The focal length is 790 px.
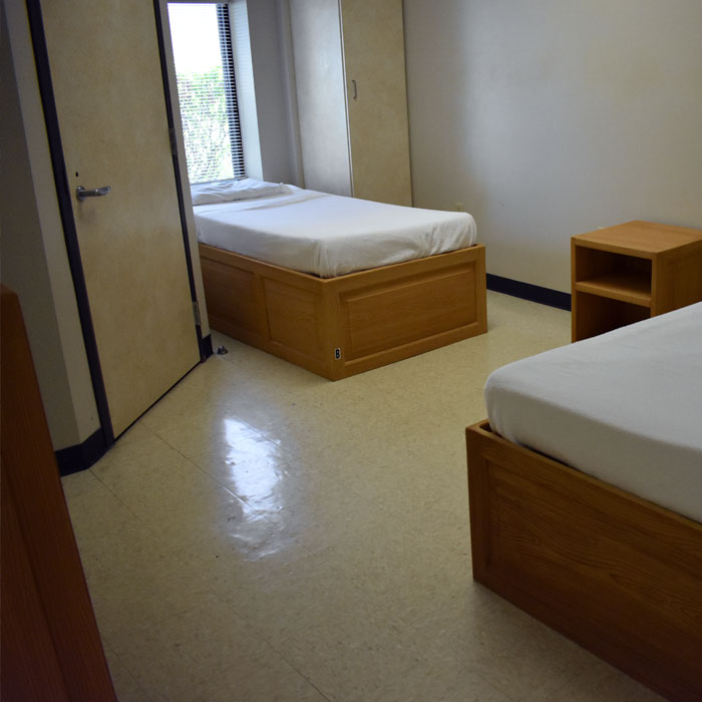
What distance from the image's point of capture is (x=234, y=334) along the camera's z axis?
13.6 feet

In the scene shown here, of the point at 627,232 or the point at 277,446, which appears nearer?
the point at 277,446

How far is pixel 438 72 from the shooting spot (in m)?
4.62

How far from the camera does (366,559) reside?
2.16m

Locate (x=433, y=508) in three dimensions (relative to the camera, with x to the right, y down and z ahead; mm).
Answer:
(249, 476, 2379)

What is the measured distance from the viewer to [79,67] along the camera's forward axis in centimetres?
277

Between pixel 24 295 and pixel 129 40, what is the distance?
1183mm

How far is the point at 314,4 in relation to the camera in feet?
15.8

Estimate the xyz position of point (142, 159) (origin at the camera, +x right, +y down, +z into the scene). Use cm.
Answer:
(-85, -78, 322)

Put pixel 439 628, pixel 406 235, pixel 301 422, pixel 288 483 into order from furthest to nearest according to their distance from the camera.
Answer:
pixel 406 235
pixel 301 422
pixel 288 483
pixel 439 628

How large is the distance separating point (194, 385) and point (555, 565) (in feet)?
6.97

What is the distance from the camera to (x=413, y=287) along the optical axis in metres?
3.65

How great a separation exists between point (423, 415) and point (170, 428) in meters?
0.99

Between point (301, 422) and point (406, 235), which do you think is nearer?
point (301, 422)

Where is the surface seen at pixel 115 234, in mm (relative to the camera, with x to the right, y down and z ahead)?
(-895, -445, 3006)

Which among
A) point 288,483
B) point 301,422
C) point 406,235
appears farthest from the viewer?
point 406,235

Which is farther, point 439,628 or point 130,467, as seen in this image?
point 130,467

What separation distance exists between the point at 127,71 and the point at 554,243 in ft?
7.48

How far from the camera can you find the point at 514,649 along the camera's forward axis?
1.78 m

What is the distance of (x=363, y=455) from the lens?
2.75 metres

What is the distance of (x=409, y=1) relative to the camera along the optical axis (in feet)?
15.3

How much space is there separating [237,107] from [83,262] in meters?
2.96

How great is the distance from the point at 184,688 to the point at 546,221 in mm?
3153
